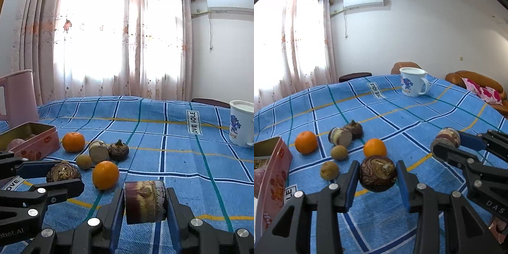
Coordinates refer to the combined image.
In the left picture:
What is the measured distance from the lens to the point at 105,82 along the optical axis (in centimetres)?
145.4

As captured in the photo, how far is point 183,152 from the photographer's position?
0.28 meters

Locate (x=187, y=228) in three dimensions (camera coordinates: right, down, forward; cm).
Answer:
(3.0, 5.1, 6.3)

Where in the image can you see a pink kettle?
(15,97)

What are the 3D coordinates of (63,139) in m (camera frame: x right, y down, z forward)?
(-0.127, 0.021, 0.298)

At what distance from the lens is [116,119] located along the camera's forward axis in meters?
0.47

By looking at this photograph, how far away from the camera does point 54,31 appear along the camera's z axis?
1009 mm

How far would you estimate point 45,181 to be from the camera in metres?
0.21

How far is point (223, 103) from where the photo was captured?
1.90 metres

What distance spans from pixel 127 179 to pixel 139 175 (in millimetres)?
19

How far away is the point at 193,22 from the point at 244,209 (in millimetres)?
2930

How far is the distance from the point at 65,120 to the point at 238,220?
0.54 metres

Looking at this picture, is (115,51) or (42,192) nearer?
(42,192)

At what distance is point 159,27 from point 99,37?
0.88 meters

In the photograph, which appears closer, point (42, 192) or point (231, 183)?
point (42, 192)

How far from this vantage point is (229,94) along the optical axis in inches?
79.11

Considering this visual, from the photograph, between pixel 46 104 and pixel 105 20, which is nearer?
pixel 46 104

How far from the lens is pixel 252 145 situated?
0.879 ft
